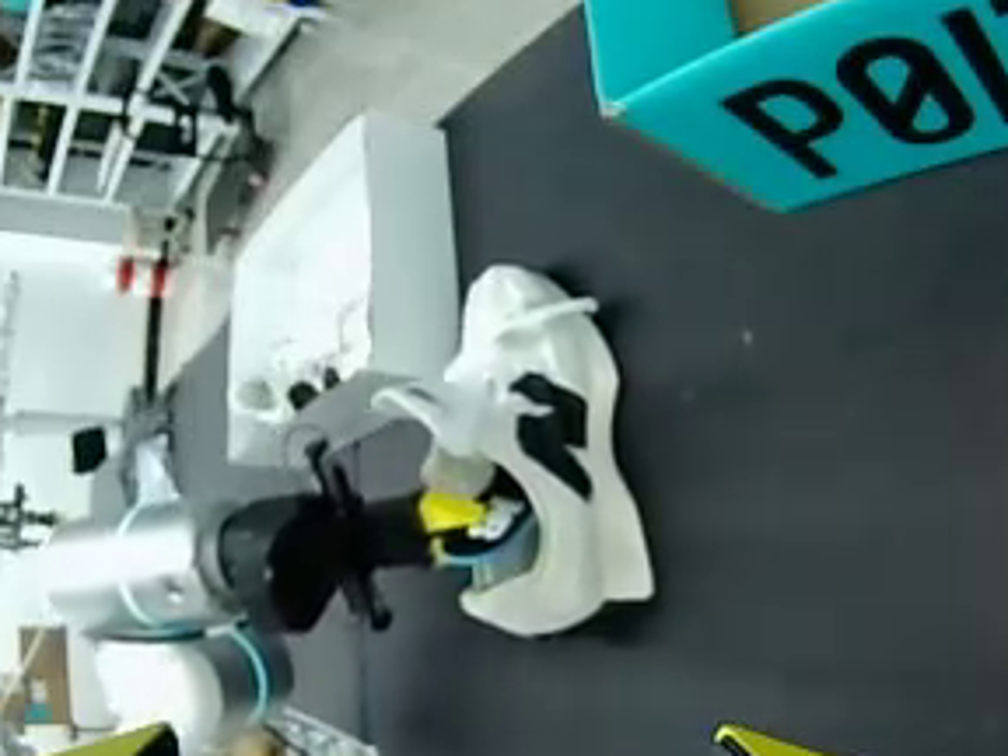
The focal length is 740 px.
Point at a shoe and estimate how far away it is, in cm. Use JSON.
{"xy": [526, 397], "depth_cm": 50.4}
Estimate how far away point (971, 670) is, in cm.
30.2
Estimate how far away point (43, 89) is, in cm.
337.0
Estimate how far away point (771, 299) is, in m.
0.42
